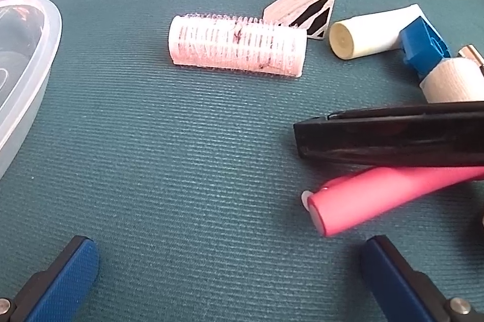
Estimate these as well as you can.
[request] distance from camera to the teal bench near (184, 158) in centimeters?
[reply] 13.5 centimetres
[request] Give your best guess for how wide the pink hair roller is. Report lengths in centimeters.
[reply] 2.9 centimetres
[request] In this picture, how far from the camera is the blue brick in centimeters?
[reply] 14.3 centimetres
